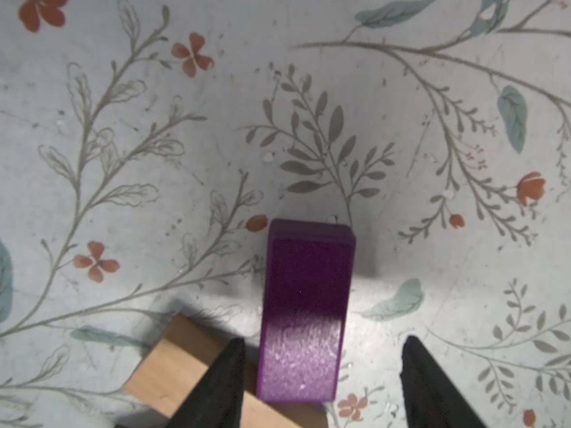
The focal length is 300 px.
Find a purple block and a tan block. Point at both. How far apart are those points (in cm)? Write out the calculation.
Purple block: pixel (304, 309), depth ≈ 9.6 cm
Tan block: pixel (181, 360), depth ≈ 9.9 cm
Difference in the image plane ≈ 4.4 cm
Depth difference = 9.9 − 9.6 = 0.3 cm
Straight-line distance = √(difference in the image plane² + depth difference²) = √(4.4² + 0.3²) = 4.4 cm
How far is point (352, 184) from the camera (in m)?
0.107
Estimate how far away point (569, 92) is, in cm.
10.7
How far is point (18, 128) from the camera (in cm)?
9.4
